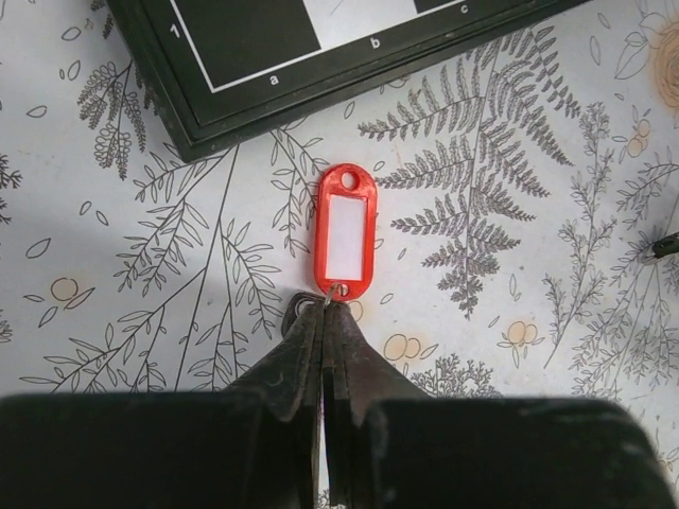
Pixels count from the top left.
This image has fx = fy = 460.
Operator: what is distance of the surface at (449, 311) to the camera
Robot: 18.8 cm
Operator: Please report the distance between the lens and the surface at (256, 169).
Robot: 15.5 cm
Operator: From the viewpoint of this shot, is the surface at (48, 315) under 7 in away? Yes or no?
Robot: Yes
